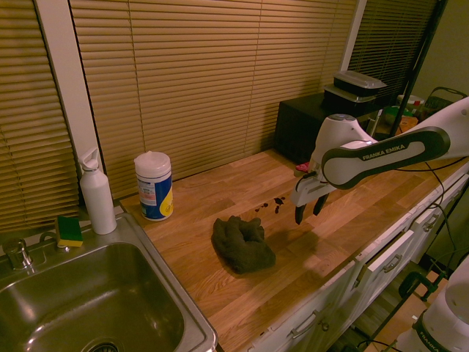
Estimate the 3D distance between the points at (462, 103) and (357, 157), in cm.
19.6
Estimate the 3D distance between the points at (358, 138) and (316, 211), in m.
0.320
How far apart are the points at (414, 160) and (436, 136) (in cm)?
5.4
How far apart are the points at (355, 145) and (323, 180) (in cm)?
14.9
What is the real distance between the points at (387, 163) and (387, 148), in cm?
3.2
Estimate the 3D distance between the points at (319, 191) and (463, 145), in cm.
37.5
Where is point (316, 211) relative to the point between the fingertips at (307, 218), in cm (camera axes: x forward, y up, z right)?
1.6, 1.9, 3.3
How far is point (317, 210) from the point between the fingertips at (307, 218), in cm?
4.3
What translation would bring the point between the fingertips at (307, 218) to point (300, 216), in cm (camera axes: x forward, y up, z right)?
-5.3, 1.2, -3.5
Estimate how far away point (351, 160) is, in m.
0.627
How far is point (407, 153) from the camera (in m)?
0.557
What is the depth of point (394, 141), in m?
0.567
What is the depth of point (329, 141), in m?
0.738
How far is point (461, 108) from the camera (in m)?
0.519
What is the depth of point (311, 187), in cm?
80.2
